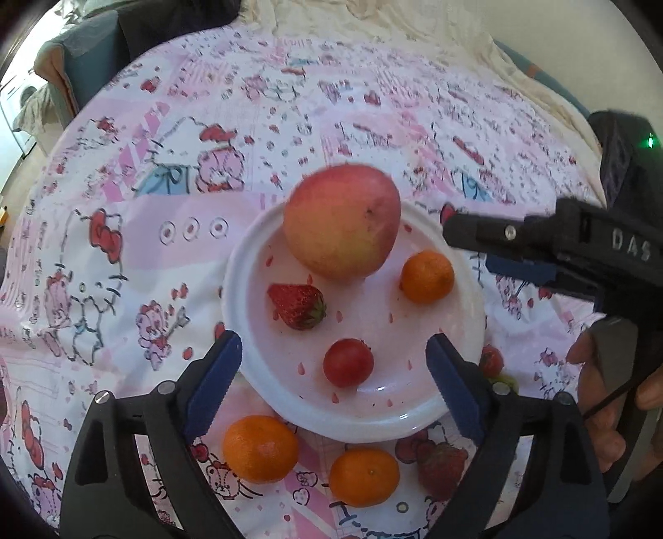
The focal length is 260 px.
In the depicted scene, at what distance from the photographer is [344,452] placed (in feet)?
0.43

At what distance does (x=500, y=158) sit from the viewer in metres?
0.31

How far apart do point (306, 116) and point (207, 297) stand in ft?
0.76

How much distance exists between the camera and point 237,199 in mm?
189

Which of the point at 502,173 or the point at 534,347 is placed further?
the point at 502,173

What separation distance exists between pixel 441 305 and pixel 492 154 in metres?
0.28

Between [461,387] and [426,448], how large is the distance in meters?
0.12

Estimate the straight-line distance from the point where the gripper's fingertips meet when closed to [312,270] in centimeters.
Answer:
4.9

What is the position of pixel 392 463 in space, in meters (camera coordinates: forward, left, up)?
(0.117, -0.036, -0.119)

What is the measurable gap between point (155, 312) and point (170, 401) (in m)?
0.12

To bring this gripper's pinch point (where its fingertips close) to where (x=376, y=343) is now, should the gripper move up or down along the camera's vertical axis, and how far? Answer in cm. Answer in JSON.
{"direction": "down", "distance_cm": 2.2}

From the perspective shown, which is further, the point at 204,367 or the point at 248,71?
the point at 248,71

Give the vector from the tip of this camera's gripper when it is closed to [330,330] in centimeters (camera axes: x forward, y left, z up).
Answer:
(5.0, 0.2, -1.1)

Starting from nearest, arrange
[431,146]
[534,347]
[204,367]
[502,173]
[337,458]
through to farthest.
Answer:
[204,367] → [337,458] → [534,347] → [431,146] → [502,173]

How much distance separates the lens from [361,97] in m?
0.31

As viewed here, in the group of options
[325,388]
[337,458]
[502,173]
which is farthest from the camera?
[502,173]

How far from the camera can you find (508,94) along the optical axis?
1.828 feet

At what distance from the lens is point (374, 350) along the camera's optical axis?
0.18 m

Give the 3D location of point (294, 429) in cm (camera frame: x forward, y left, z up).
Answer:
(13.7, 2.4, -10.3)

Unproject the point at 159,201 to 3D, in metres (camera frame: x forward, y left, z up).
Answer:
(0.167, 0.141, 0.052)

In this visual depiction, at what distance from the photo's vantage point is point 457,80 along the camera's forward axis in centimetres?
49.0

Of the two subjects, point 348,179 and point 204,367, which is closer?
point 204,367

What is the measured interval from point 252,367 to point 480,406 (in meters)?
0.12

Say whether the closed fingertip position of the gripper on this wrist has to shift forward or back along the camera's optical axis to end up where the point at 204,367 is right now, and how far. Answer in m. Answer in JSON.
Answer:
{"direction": "back", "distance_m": 0.053}

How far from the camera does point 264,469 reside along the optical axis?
10.0 cm

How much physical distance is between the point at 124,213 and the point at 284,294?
0.491ft

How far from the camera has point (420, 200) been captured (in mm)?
233
